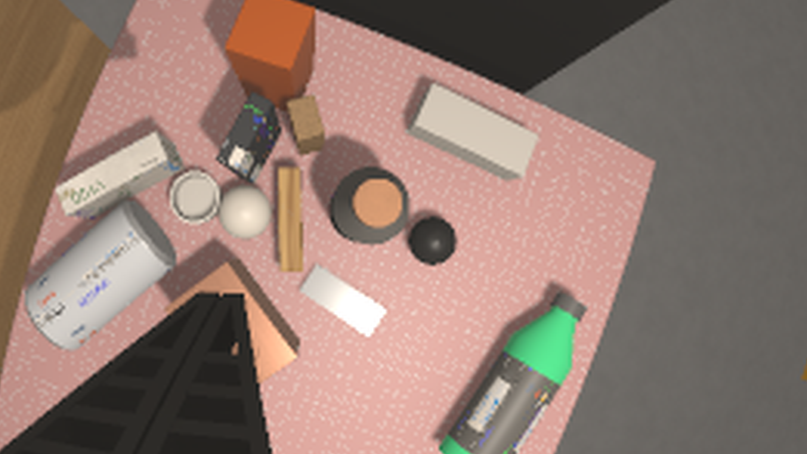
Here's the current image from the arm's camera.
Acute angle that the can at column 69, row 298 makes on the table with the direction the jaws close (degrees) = 39
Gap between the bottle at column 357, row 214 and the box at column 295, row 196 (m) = 0.022
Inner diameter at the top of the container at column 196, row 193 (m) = 0.037
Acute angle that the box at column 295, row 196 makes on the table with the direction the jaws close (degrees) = 88
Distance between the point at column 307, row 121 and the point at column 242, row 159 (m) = 0.059
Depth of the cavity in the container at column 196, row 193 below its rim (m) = 0.016
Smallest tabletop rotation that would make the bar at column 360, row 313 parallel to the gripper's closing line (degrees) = 34
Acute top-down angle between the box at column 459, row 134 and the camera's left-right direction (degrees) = 23
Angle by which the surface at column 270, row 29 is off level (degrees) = 0
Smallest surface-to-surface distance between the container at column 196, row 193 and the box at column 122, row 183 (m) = 0.008
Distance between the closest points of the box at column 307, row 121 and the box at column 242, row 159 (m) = 0.009
